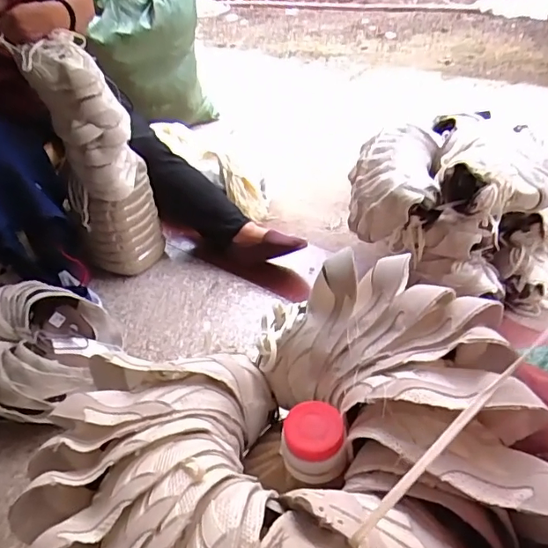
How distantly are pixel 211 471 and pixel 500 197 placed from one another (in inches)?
32.57

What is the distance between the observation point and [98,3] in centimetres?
202.4

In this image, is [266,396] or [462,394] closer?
[462,394]

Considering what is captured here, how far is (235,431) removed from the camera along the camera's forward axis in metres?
0.555

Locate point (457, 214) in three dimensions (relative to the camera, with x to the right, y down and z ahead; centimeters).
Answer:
(39.0, -12.6, 106.9)

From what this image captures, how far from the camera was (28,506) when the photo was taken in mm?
473

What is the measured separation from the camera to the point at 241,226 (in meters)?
1.328

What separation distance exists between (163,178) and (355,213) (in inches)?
20.95

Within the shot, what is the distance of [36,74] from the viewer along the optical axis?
1079 mm

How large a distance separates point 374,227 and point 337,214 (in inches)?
22.61

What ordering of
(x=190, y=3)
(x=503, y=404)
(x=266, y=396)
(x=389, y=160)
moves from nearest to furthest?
(x=503, y=404) < (x=266, y=396) < (x=389, y=160) < (x=190, y=3)

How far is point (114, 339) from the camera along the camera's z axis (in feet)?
3.820

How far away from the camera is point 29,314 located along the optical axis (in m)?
1.106

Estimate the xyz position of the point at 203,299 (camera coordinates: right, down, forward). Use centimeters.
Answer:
(-17.8, 6.6, 127.7)

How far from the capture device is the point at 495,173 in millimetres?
996

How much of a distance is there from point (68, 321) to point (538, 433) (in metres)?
0.991

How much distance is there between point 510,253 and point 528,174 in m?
0.196

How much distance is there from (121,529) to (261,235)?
0.968m

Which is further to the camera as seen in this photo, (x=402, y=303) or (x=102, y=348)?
(x=102, y=348)

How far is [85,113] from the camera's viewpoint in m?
1.080

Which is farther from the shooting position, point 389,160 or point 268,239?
point 268,239

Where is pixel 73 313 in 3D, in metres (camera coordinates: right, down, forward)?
(-0.450, 0.088, 1.129)

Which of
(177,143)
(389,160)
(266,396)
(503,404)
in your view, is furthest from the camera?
(177,143)
